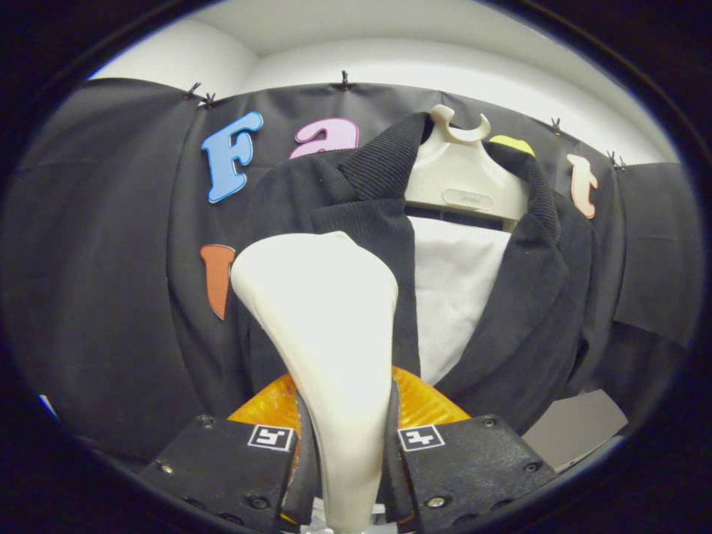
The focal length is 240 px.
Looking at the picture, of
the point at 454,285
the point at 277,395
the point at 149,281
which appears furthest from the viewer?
the point at 149,281

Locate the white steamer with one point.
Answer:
[324, 311]

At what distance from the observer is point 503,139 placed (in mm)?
513

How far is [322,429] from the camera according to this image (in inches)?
3.33

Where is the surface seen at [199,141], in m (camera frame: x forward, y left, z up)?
(0.629, 0.595, 0.554)

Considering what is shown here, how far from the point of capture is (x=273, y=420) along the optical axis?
7.3cm

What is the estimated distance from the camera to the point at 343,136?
60.4 cm

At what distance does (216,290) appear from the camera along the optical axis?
67.9 cm

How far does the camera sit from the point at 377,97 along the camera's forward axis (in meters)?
0.585

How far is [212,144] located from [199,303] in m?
0.660

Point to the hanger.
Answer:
(462, 178)

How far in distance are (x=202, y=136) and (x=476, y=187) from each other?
0.961 m

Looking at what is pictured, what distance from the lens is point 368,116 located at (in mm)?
602

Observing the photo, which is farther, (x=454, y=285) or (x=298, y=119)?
(x=298, y=119)

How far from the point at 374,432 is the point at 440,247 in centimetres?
14.6

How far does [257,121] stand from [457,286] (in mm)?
839

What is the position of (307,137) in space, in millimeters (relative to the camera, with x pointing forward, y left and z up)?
(617, 147, 454)

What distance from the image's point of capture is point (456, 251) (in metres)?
0.170

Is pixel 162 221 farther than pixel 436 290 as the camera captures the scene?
Yes
